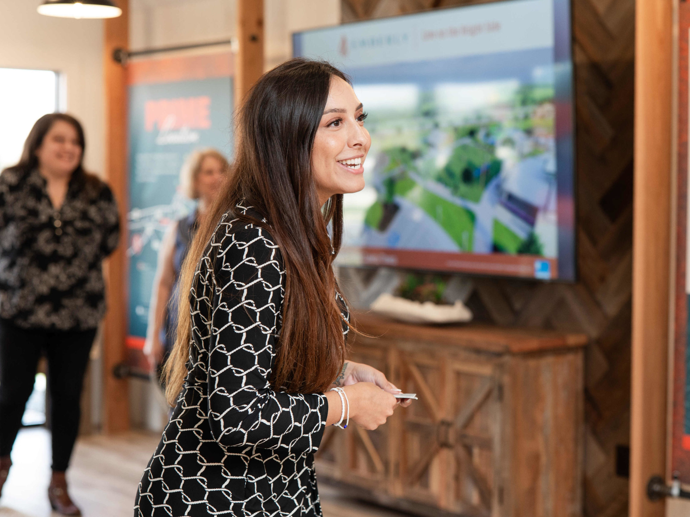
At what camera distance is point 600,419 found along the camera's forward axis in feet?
12.3

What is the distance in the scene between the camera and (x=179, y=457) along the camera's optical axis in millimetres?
1526

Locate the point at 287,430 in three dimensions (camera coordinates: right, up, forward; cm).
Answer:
(-9, -28, 143)

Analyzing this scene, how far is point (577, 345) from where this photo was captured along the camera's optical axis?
3.73m

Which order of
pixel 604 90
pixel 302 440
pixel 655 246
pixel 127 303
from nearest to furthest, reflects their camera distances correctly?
pixel 302 440, pixel 655 246, pixel 604 90, pixel 127 303

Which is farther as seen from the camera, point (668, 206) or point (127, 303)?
point (127, 303)

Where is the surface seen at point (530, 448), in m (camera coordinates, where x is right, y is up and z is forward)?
(0.76, -0.78, 3.56)

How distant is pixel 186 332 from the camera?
1689 mm

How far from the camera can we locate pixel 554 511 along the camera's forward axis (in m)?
3.67

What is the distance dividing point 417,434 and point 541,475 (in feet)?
1.82

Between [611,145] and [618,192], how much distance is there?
20 cm

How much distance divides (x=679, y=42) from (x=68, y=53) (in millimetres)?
3995

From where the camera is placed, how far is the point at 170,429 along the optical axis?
1549 millimetres

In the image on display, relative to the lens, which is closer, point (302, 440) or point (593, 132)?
point (302, 440)

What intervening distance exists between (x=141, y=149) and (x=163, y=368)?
3.96m

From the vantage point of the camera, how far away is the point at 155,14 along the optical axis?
5826mm

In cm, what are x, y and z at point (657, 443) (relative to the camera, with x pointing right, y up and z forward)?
(114, -68, 318)

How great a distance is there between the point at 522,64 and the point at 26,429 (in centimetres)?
392

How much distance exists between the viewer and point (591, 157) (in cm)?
372

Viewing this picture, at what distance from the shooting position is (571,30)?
11.4ft

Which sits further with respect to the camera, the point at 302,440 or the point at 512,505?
the point at 512,505

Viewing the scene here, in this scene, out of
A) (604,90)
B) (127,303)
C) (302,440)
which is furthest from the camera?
(127,303)

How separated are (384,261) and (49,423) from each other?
7.62ft
